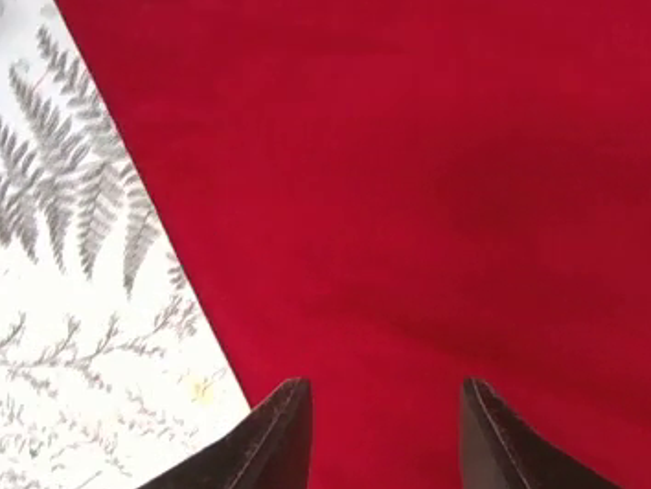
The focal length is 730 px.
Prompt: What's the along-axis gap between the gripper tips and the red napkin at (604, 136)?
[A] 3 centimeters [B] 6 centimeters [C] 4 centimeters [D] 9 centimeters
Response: [D] 9 centimeters

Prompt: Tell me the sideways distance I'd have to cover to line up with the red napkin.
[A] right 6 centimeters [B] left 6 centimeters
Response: [A] right 6 centimeters

